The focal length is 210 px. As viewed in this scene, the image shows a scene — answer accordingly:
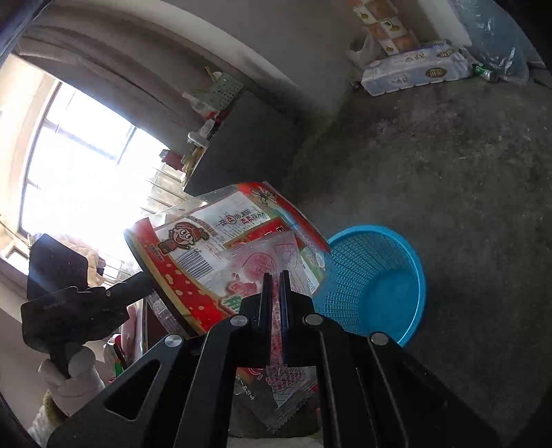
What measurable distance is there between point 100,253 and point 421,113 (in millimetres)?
2999

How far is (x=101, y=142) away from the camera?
158.7 cm

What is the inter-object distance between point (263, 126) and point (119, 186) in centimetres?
178.9

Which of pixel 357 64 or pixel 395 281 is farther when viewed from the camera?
pixel 357 64

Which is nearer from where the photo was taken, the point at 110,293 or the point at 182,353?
the point at 182,353

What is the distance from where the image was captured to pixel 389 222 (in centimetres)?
53.9

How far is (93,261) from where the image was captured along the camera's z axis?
1540mm

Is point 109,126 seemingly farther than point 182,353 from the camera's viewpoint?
Yes

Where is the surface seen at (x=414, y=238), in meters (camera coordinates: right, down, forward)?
(0.364, 0.028, 0.461)

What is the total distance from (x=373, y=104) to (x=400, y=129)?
0.244 m

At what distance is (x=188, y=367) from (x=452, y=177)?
650 millimetres

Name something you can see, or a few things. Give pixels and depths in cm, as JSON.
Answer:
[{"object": "basket", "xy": [375, 286], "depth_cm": 48.5}, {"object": "big bag", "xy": [206, 241], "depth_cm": 17.2}, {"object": "dark cabinet", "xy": [248, 137], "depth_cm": 92.0}]

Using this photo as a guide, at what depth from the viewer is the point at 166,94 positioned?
89.0cm

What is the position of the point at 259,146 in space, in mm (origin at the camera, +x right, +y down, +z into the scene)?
(-69, -388, 959)

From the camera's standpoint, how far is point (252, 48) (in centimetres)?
66.4

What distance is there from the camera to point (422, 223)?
457mm

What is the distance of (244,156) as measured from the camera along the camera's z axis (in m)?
0.949

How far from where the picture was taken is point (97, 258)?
1.677 meters
